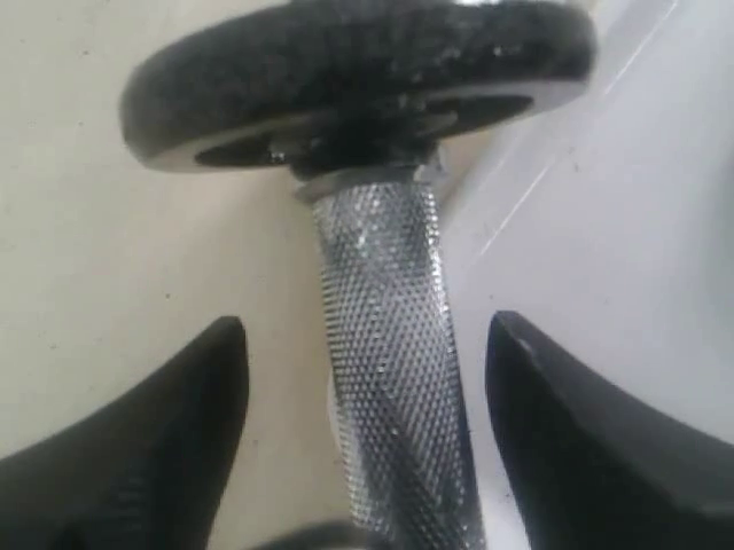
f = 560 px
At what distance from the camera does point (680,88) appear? 157 millimetres
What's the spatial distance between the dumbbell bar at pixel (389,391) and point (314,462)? 61 millimetres
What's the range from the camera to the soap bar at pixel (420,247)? soap bar not visible
